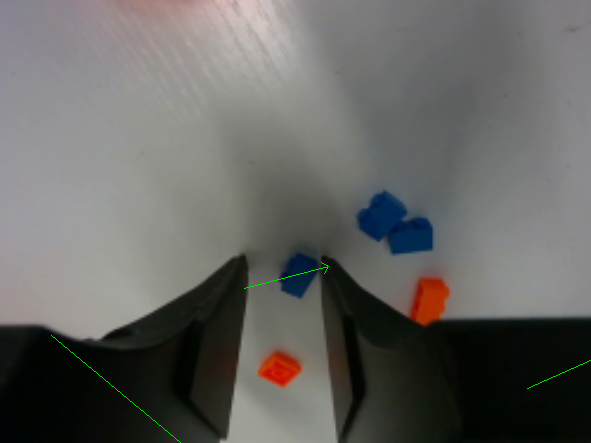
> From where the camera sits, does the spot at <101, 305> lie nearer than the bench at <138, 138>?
no
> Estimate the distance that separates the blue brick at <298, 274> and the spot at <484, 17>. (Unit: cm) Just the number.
10.8
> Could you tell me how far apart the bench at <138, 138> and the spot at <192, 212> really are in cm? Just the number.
3.3
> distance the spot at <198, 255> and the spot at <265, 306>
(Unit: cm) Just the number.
3.8
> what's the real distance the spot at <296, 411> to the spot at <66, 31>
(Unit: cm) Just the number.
19.9
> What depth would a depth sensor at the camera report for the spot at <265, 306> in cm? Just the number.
16.3
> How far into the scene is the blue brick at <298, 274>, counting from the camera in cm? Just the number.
14.9
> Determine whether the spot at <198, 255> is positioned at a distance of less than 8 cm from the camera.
no
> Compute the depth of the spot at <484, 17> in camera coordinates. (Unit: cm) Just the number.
10.6
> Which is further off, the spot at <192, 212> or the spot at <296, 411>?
spot at <296, 411>
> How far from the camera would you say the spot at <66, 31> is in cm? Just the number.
11.4
